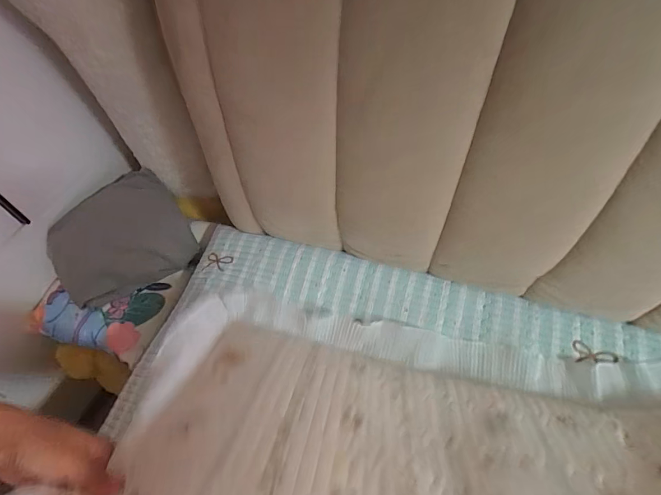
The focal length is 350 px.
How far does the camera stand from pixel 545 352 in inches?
20.32

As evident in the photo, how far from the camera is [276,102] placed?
423 millimetres

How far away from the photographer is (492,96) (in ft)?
1.12

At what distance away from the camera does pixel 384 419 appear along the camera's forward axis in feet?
1.25

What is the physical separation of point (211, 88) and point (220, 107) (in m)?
0.02

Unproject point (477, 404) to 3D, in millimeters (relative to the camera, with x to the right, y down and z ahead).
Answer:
(182, 195, 433)

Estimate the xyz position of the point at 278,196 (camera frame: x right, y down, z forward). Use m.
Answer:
(-0.083, -0.082, 0.564)

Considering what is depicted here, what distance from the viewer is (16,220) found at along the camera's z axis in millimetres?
641

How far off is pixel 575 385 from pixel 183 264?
2.231ft

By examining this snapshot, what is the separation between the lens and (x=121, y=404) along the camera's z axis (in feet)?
1.69

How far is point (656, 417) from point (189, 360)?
582mm

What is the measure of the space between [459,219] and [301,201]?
0.800 feet

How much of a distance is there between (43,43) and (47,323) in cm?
49.7

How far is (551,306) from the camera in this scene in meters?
0.55

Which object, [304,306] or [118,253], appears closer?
[304,306]

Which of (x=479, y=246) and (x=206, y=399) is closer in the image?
(x=206, y=399)

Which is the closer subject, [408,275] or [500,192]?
[500,192]

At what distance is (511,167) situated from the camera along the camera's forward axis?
376 mm

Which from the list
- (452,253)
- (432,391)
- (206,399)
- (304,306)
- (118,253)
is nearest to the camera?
(206,399)

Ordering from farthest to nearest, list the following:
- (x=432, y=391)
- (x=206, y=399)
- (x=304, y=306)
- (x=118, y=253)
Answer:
(x=118, y=253), (x=304, y=306), (x=432, y=391), (x=206, y=399)

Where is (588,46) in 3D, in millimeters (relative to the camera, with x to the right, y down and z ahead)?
(211, -164, 286)

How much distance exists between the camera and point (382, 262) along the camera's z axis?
23.55 inches

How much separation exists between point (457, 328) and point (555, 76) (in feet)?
1.21
